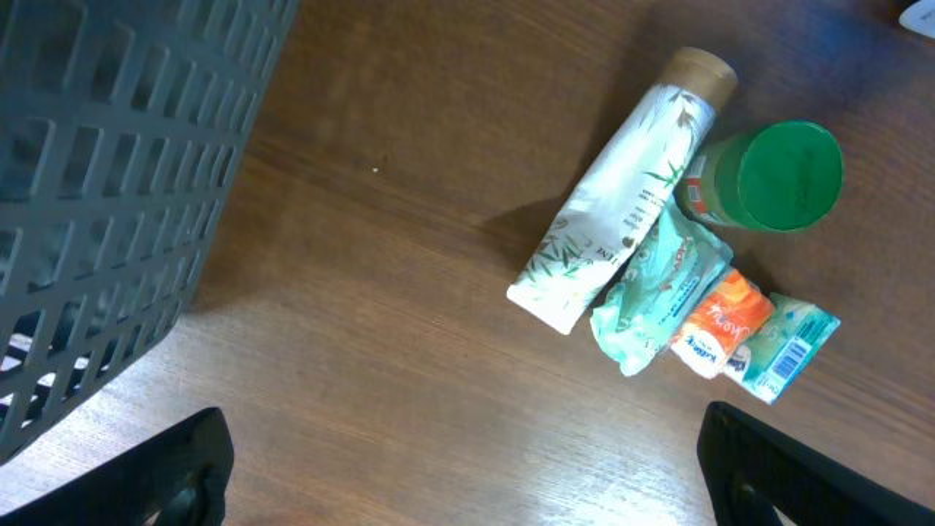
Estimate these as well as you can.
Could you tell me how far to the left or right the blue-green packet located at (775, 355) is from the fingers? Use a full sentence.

Measured sideways from the fingers, the position of the blue-green packet located at (775, 355) is 8.6 in right.

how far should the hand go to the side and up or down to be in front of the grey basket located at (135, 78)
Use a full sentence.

The gripper is lined up with the grey basket once it moves 4.8 in left and 2.3 in up.

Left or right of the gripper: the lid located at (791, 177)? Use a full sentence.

Relative to my fingers, the lid located at (791, 177) is on my right.

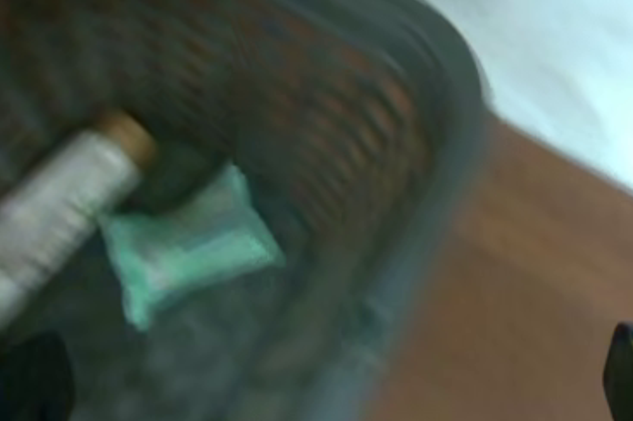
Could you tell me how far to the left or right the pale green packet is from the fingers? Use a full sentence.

Measured sideways from the fingers, the position of the pale green packet is 4.9 in left.

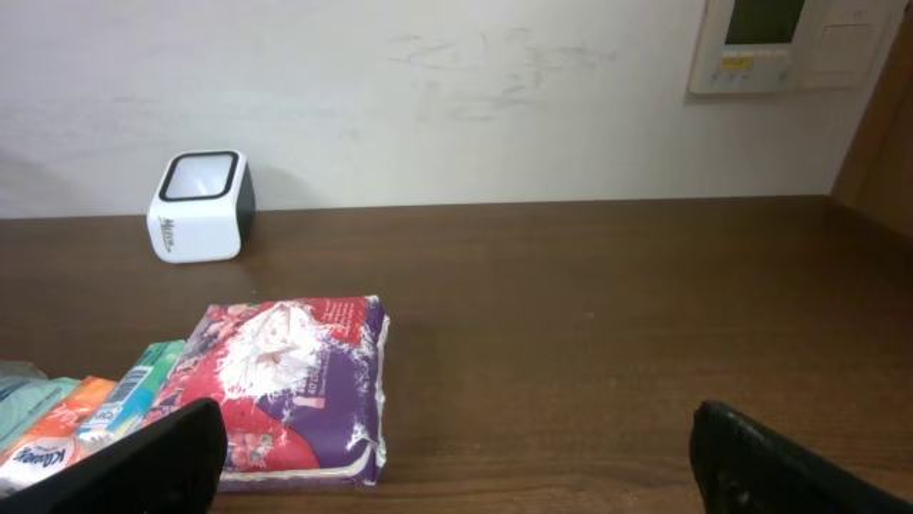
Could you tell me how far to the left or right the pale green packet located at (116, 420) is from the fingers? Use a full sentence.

Measured sideways from the fingers, the position of the pale green packet located at (116, 420) is 7.2 in left.

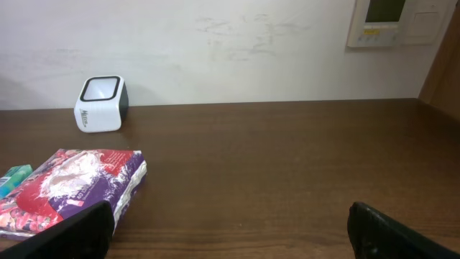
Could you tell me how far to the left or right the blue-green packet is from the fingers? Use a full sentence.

Measured sideways from the fingers, the position of the blue-green packet is 10.9 in left.

